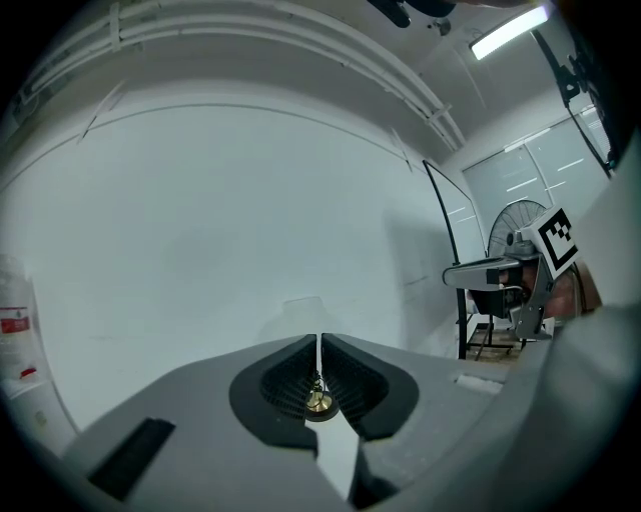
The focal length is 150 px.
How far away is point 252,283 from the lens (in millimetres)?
492

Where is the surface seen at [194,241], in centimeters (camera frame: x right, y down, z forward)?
(-43.0, -4.9, 43.0)

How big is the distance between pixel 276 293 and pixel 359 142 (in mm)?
1182

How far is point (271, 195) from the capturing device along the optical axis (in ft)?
1.932

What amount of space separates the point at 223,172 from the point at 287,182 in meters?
0.279

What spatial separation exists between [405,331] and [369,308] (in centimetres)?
34.4

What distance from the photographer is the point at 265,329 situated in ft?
1.559

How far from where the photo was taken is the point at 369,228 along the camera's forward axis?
791 mm

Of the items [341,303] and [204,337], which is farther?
[341,303]

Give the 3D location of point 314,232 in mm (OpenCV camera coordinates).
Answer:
(-23, -100, 639)

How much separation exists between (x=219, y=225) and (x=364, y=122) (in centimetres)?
154.0

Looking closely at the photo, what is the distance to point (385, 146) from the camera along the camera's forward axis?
3.788 ft

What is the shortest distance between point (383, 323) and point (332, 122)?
1.368 meters

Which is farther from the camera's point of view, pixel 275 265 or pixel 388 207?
pixel 388 207

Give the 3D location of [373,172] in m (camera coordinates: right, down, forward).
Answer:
(0.365, -0.580, 0.941)

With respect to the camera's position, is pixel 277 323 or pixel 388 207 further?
pixel 388 207

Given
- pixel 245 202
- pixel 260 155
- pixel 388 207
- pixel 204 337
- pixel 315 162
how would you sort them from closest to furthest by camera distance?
pixel 204 337 → pixel 245 202 → pixel 260 155 → pixel 315 162 → pixel 388 207

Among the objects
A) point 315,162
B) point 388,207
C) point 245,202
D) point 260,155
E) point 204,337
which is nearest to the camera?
point 204,337

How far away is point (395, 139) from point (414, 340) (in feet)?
6.339

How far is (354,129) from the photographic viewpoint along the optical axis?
3.277ft

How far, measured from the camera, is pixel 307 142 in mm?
746

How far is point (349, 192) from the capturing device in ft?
2.574

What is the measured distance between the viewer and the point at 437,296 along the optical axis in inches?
39.80
